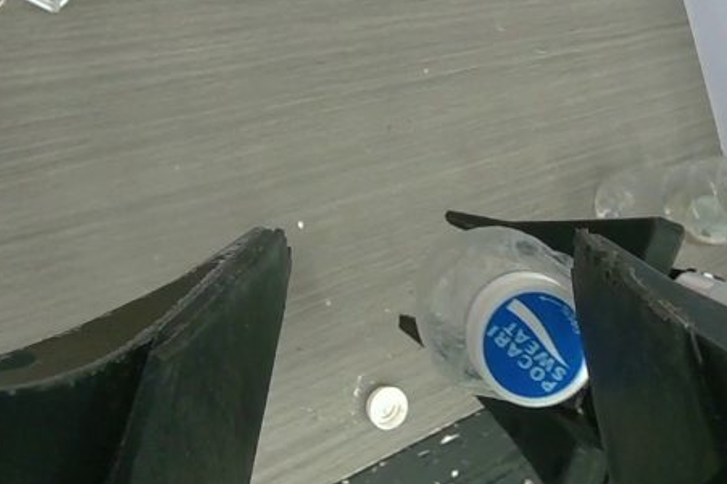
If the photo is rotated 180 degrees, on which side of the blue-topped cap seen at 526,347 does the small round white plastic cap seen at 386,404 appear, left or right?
right
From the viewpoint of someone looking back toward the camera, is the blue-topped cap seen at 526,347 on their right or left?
left
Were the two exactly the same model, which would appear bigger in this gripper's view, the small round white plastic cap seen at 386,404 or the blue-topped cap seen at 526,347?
the blue-topped cap
